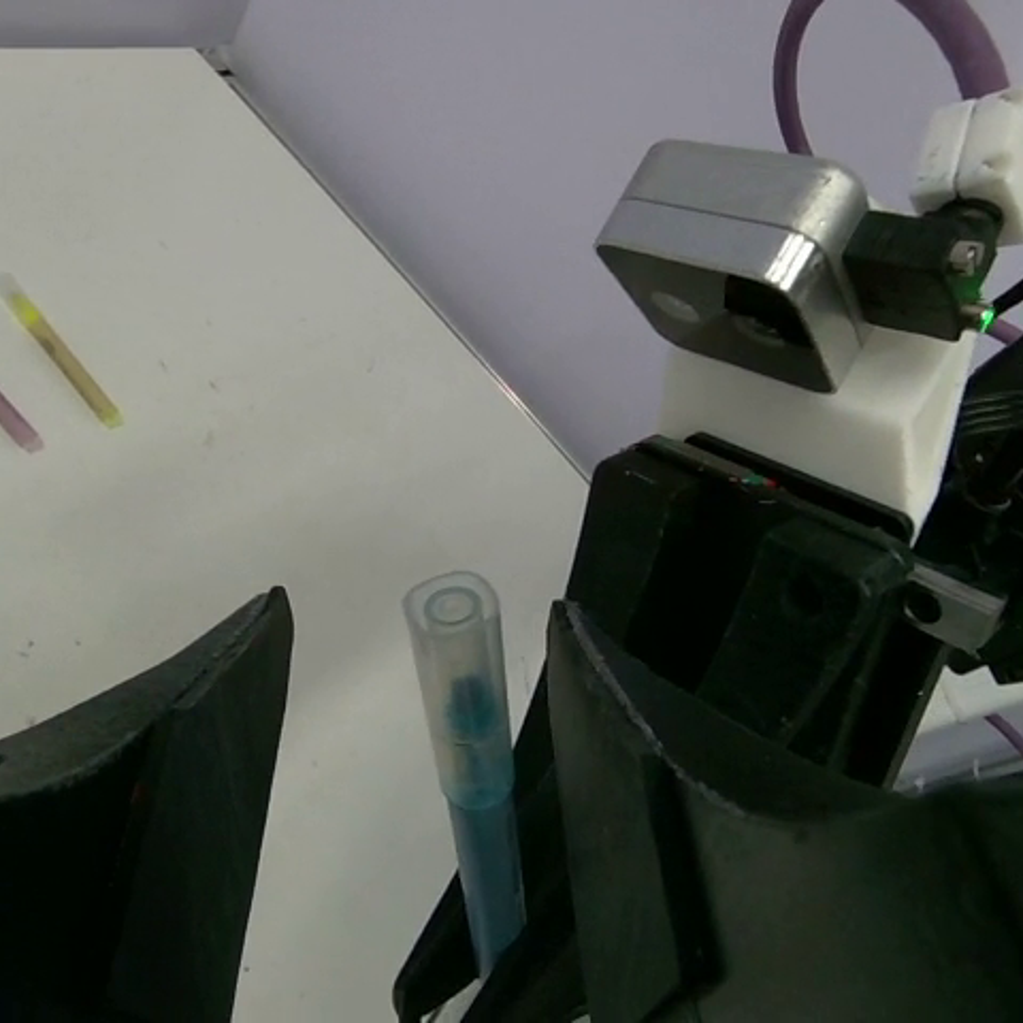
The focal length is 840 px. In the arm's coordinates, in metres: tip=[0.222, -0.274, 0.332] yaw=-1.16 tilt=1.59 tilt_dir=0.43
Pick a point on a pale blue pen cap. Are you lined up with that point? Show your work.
Pale blue pen cap: pixel (452, 629)
Going straight down, the gripper lands at: (32, 964)
Offset right in the picture: about -0.012 m (measured in the arm's xy plane; from this camera angle, the point appears right of the landing spot)
Offset up in the picture: about -0.023 m (measured in the arm's xy plane; from this camera angle, the point appears above the landing spot)
Picture right, in the arm's axes = (cos(yaw), sin(yaw)) = (cos(-1.16), sin(-1.16)) = (0.399, -0.917)
Picture up, in the arm's axes = (-sin(yaw), cos(yaw)) = (0.917, 0.399)
Move = offset right * picture right + offset up * picture up = -0.012 * (0.399, -0.917) + (-0.023) * (0.917, 0.399) = (-0.026, 0.002) m
Goal = tip + move = (0.222, -0.274) + (-0.026, 0.002) = (0.196, -0.272) m
Length of the move = sqrt((-0.026)^2 + 0.002^2) = 0.026 m
Lined up (within 0.02 m)? 0.026 >= 0.02, so no
